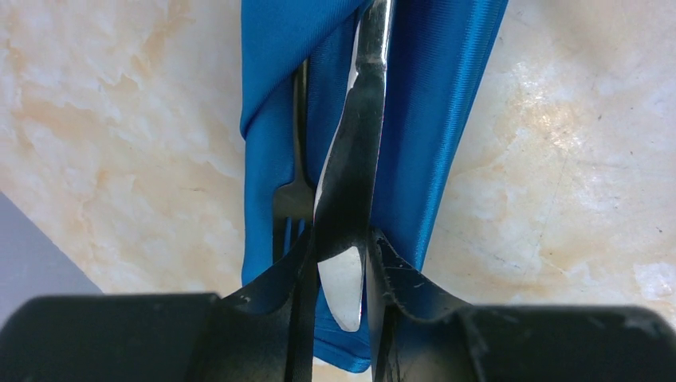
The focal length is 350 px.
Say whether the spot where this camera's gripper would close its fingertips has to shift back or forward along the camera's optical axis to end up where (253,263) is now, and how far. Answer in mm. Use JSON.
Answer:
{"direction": "forward", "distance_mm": 25}

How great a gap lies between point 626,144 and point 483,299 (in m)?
0.083

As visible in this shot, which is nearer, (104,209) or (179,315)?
(179,315)

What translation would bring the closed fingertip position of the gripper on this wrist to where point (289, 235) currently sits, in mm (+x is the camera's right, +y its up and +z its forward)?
(-24, -1, 8)

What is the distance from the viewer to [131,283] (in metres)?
0.239

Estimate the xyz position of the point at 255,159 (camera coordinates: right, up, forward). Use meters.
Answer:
(-0.038, 0.014, 0.148)

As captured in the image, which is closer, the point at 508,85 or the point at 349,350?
the point at 508,85

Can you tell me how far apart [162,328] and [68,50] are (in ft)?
0.652

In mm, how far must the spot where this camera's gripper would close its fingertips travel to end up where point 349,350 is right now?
60

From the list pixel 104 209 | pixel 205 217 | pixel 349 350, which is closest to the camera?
pixel 349 350

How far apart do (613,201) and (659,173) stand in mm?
15

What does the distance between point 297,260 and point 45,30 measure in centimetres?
17.8

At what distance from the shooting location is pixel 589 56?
10.5cm

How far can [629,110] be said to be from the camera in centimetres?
10.8

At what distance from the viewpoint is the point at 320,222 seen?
131 mm

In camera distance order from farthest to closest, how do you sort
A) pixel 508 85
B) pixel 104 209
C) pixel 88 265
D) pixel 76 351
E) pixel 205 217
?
1. pixel 88 265
2. pixel 104 209
3. pixel 205 217
4. pixel 508 85
5. pixel 76 351

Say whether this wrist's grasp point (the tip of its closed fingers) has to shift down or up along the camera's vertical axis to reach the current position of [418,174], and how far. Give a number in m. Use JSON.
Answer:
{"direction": "up", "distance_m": 0.025}

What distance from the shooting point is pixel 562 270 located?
137mm

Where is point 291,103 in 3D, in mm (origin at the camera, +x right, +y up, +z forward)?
(-20, 34, 134)

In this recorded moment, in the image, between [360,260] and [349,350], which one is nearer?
[360,260]

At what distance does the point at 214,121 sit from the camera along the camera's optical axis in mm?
159

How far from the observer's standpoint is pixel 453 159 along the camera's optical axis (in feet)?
0.433

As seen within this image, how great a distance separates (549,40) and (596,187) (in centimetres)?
5.4

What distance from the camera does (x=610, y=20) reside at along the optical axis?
0.100 m

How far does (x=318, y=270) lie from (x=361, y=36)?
0.088 meters

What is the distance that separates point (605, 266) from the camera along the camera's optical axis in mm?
131

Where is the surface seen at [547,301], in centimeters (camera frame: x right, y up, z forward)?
(8.7, -4.7, 14.5)
